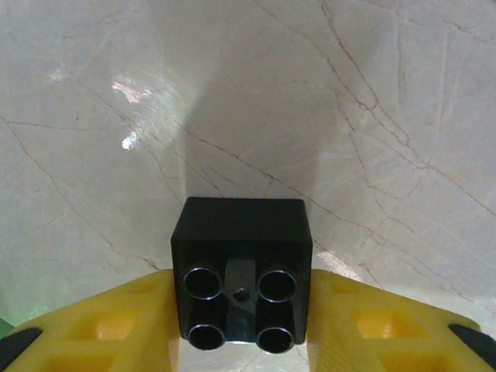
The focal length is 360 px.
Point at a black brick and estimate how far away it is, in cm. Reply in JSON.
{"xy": [241, 235], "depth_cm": 7.9}
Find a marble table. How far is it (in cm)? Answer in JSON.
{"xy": [363, 71], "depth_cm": 8.2}
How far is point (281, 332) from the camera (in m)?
0.083
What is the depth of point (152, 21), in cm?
8.1
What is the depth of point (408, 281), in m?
0.103
